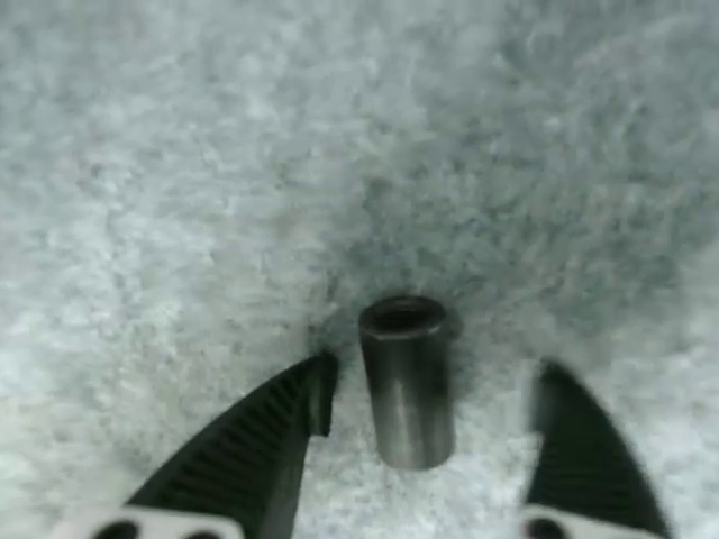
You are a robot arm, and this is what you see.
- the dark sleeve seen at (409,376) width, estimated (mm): 16
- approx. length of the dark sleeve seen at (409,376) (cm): 3.7
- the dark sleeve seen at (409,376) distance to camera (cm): 9.5
